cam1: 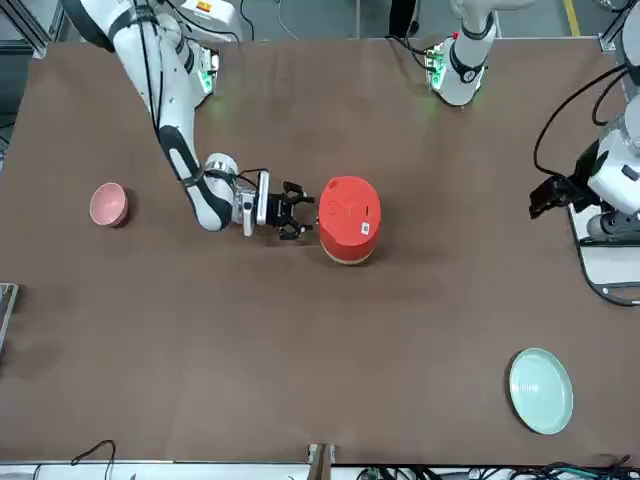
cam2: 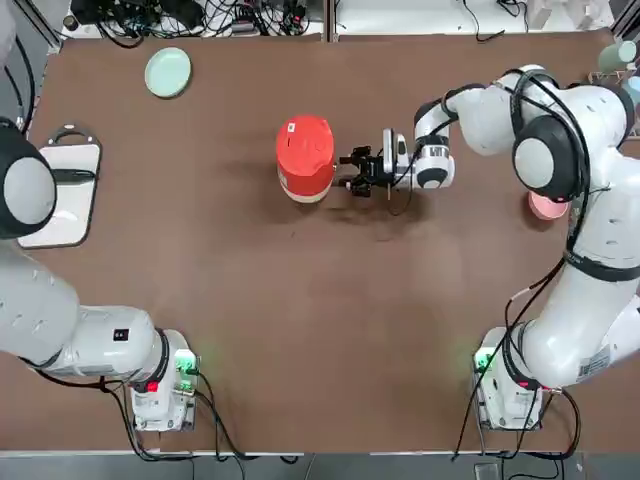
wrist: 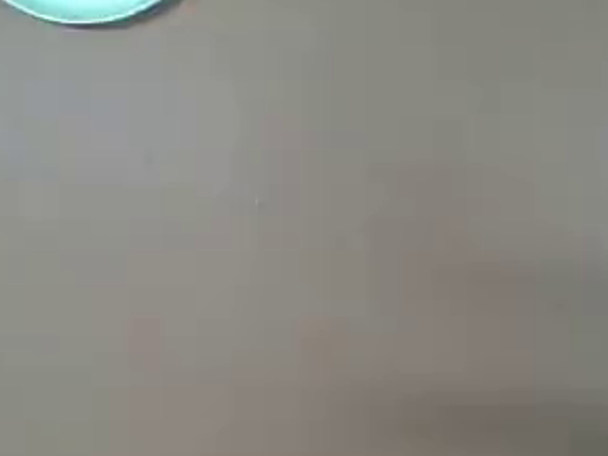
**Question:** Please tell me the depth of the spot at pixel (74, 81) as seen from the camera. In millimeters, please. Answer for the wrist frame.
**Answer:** 558 millimetres.

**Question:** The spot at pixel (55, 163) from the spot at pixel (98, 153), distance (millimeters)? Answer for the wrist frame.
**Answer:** 30 millimetres.

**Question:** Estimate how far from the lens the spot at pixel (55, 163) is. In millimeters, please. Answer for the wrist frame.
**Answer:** 561 millimetres.

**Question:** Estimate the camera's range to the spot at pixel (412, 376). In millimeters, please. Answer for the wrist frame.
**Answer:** 559 millimetres.

